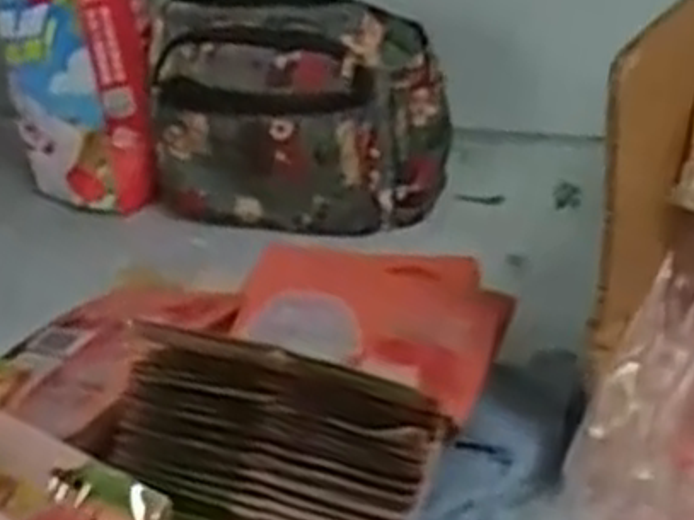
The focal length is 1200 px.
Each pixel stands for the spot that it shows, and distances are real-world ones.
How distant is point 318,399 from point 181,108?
531 mm

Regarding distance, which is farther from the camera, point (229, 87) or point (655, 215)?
point (229, 87)

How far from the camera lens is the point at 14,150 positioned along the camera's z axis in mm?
1250

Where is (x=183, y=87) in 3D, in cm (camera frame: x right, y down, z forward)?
(-14.2, -14.9, 104.2)

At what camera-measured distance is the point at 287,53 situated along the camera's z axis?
3.358 ft

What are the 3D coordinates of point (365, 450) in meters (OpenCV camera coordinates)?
(0.009, 0.091, 0.575)

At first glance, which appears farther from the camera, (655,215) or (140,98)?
(140,98)

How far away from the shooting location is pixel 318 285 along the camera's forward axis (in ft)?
2.635

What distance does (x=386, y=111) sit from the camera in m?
1.016

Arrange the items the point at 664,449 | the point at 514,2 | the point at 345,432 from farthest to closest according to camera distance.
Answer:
the point at 514,2 → the point at 664,449 → the point at 345,432

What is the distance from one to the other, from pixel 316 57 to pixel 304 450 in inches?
20.20

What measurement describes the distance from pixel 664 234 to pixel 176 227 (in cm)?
55.0

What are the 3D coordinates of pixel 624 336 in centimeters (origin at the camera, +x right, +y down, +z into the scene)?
(14.5, 4.0, 62.7)

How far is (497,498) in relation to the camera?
683mm

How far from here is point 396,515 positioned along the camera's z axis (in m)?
0.582

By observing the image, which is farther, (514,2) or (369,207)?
(514,2)

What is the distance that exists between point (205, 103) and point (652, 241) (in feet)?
1.736

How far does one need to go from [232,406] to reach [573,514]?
18.6 cm

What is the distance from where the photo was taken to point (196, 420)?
604 millimetres

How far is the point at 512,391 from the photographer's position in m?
0.739

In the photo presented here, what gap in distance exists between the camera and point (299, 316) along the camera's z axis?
0.761 m

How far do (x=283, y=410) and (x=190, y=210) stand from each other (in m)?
0.561

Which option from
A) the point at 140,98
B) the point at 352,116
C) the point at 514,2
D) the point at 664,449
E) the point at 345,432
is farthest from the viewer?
the point at 514,2
